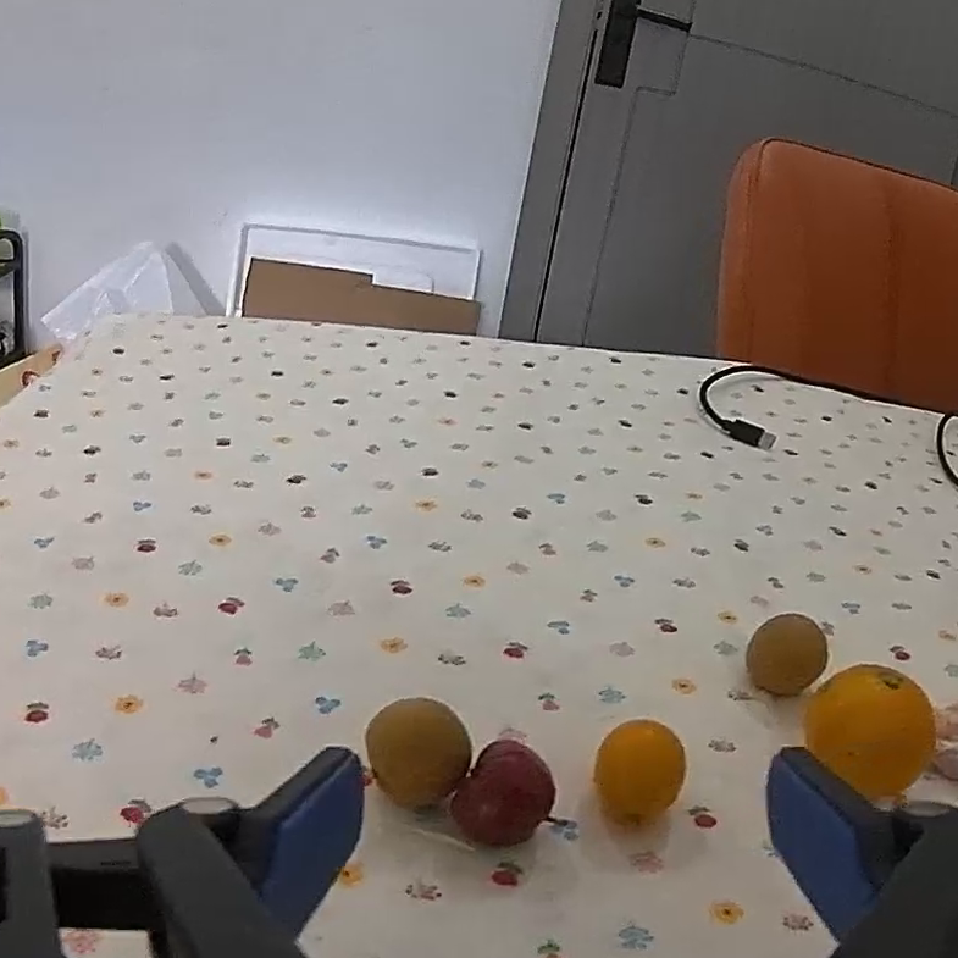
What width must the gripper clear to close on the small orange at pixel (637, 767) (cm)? 2.3 cm
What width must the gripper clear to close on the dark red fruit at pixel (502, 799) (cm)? 2.1 cm
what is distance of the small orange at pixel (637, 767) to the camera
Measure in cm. 21.8 cm
